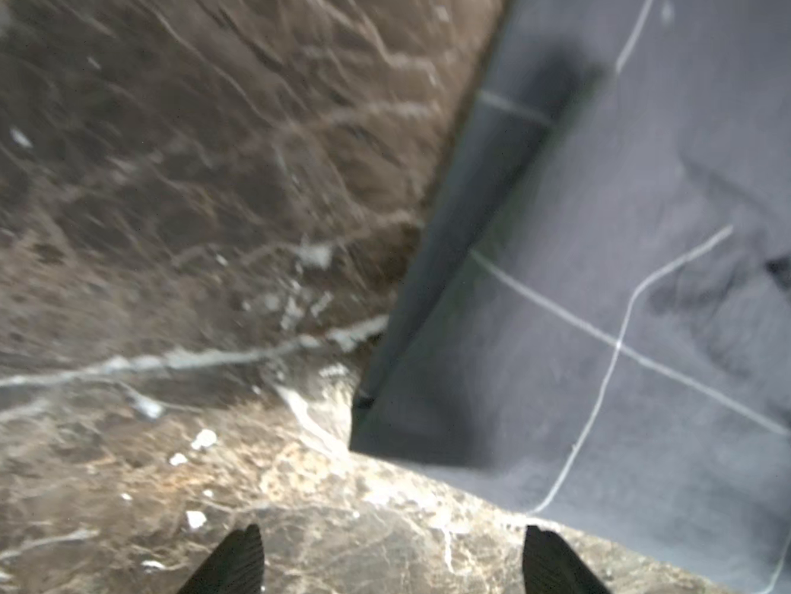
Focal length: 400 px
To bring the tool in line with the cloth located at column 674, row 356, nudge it right.
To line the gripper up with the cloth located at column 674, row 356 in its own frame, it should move 79 millimeters to the right and 29 millimeters up.
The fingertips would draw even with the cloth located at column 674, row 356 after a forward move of 36 millimeters.
